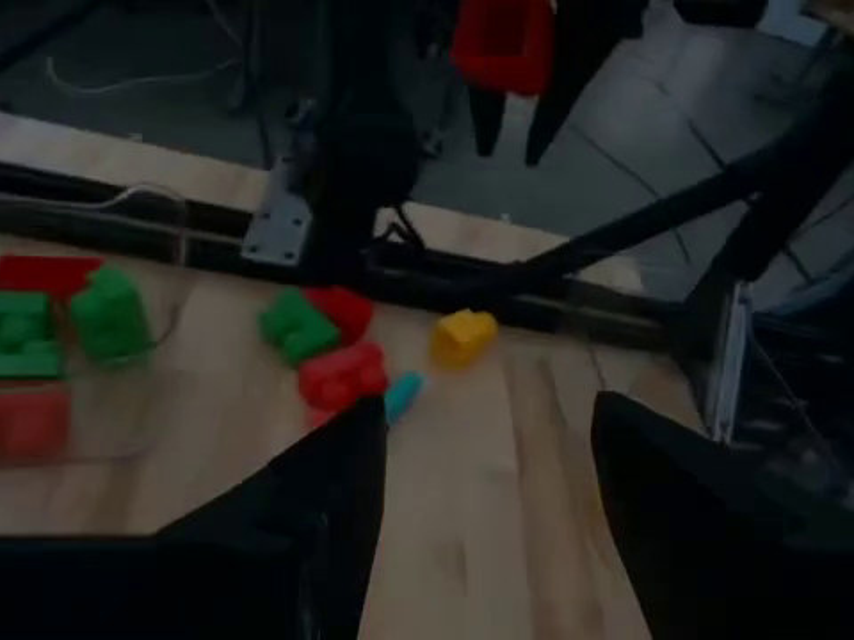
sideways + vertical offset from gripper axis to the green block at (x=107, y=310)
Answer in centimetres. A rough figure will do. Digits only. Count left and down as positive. [23, 6]
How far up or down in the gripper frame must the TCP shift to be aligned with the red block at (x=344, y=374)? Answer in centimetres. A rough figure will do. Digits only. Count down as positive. 13
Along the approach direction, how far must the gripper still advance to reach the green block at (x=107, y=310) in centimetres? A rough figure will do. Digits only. 26
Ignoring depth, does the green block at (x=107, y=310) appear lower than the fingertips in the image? no
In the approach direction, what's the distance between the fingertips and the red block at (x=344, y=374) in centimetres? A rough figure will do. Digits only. 29
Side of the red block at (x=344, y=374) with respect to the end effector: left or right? left
